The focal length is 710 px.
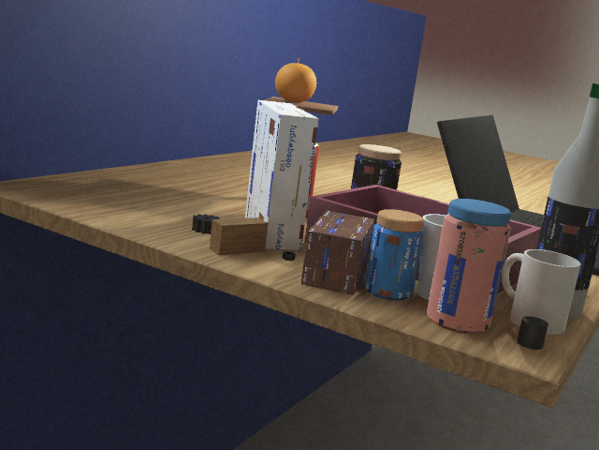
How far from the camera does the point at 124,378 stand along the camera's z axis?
5.440ft

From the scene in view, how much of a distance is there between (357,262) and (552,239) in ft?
0.84

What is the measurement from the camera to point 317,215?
1.09 metres

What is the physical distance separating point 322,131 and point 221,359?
0.75 metres

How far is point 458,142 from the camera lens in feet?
4.20

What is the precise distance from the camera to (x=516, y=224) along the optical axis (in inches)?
43.41

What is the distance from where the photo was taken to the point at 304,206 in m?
1.05

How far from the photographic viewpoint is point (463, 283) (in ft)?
2.67

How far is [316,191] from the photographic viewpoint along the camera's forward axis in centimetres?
149.2

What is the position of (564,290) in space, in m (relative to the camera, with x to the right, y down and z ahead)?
(0.320, 0.079, 0.853)

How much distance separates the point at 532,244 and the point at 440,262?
0.30 m

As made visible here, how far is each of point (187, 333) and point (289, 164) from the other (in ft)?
3.03

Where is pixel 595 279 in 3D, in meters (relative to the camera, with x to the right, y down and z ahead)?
(0.471, 0.087, 1.122)

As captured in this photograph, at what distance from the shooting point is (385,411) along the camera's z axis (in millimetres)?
2530

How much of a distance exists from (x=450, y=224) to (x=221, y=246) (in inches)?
13.30

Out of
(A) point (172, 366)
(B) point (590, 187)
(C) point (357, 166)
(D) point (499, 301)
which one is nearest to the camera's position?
(B) point (590, 187)

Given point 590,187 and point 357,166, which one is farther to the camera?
point 357,166

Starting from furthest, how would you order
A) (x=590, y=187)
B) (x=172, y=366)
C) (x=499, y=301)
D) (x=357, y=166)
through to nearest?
(x=172, y=366) → (x=357, y=166) → (x=499, y=301) → (x=590, y=187)

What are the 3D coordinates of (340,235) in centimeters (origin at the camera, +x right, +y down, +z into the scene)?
(5.2, 1.4, 90.5)

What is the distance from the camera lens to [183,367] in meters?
1.85

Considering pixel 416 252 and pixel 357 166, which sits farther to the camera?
pixel 357 166

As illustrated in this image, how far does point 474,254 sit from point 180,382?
122.7 cm
